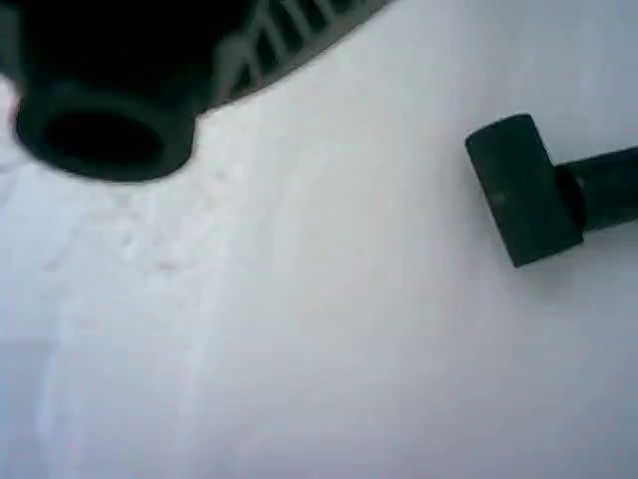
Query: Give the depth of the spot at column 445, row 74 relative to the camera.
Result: Approximately 237mm
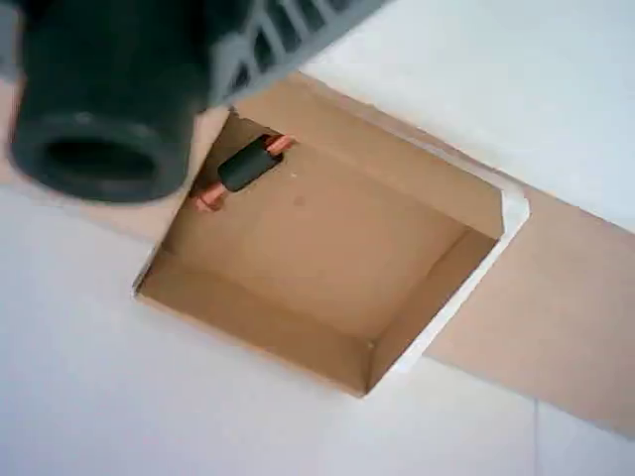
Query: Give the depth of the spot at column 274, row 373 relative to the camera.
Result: Approximately 459mm
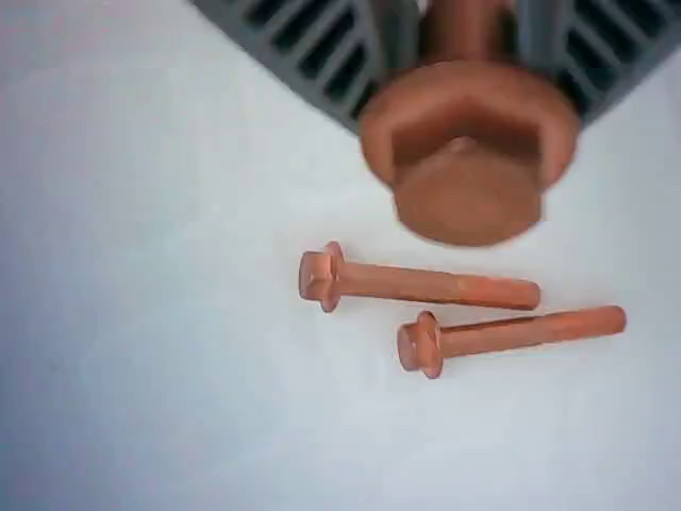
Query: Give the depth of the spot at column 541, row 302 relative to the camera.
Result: Approximately 273mm
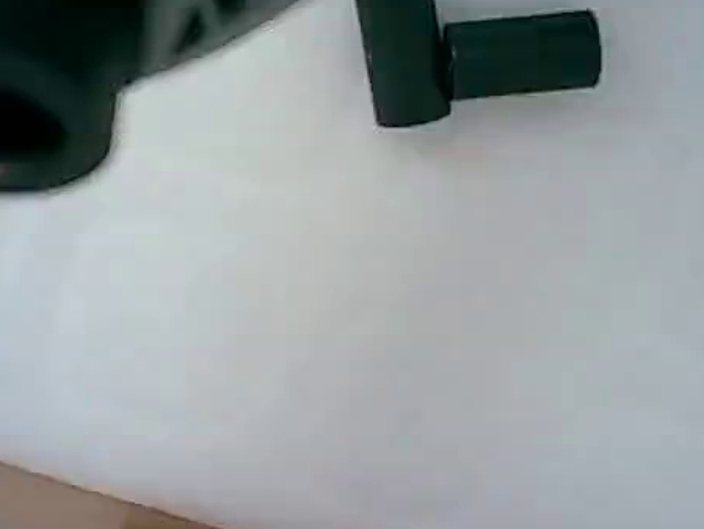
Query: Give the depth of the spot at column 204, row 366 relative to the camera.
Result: Approximately 308mm
